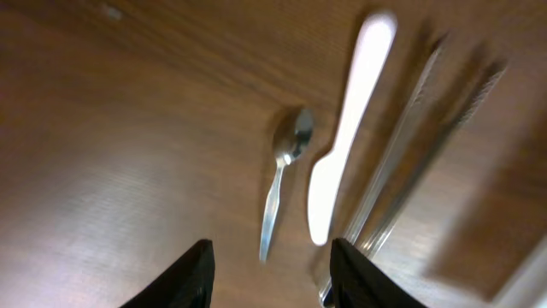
1. How far is the white plastic knife near (377, 33) in front of your fingers, counting only the gripper's forward direction, in centimeters? Number only.
12.5
2. Could you work out how far sideways the hand must move to line up with the white plastic knife near (377, 33), in centimeters?
6.7 right
3. Robot, how far up or down in your own frame do you need to shift to line up with the white plastic knife near (377, 33), in centimeters?
6.4 up
